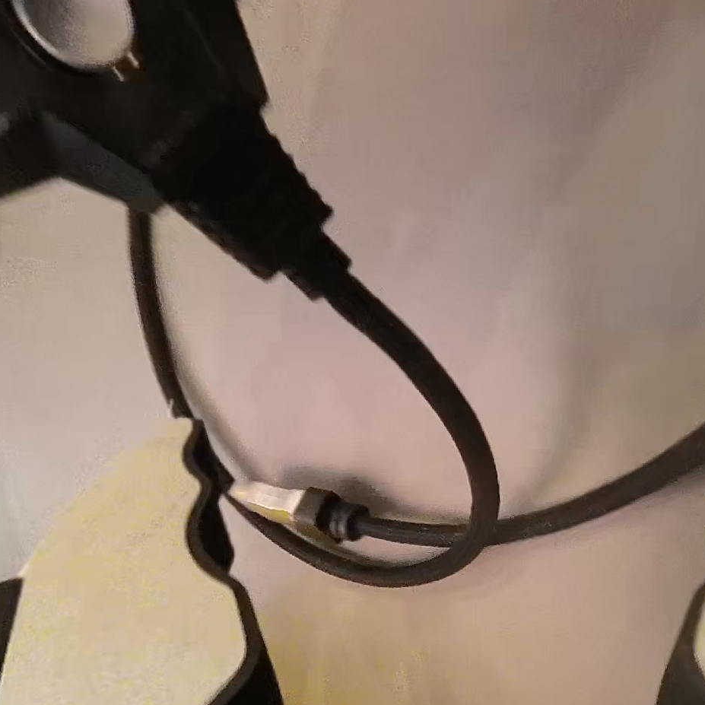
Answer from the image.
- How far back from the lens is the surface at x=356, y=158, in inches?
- 8.2 in.
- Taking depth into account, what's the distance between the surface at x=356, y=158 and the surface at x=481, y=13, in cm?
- 5.5 cm.
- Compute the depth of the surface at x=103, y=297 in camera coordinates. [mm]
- 319 mm.
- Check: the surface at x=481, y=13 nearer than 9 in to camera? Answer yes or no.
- Yes.
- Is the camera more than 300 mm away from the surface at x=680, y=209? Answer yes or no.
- No.
